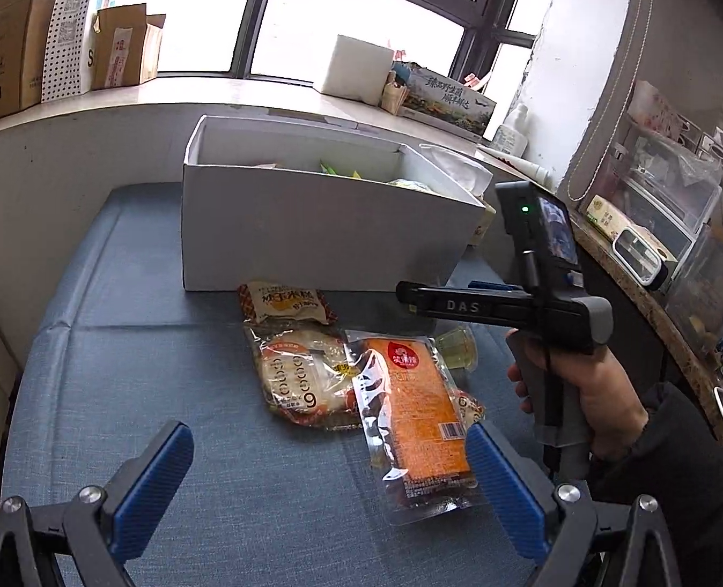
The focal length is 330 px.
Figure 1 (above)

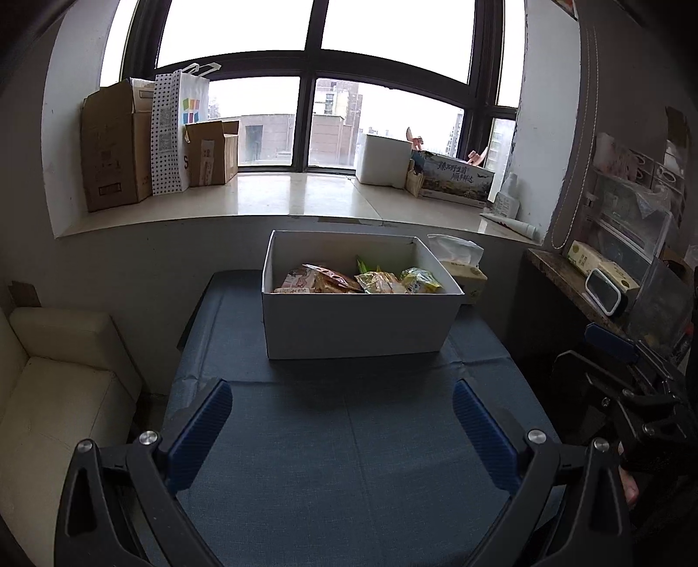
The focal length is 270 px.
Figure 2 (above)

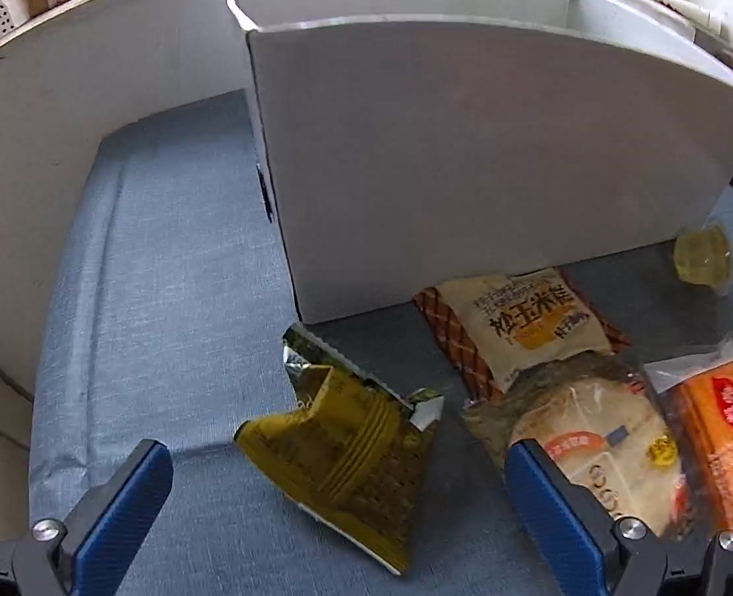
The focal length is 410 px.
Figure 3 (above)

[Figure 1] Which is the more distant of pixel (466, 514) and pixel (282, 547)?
pixel (466, 514)
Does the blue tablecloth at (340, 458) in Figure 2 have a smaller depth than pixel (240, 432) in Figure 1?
nope
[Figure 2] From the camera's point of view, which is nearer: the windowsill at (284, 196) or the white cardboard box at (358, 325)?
white cardboard box
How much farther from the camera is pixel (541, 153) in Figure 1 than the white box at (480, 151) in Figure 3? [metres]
0.615
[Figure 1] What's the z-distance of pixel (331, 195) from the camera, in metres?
0.258
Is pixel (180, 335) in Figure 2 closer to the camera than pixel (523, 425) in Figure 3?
nope
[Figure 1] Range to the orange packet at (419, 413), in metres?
0.208
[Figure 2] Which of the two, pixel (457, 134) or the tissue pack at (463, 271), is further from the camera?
pixel (457, 134)
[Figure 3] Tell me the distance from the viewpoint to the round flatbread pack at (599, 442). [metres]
0.119
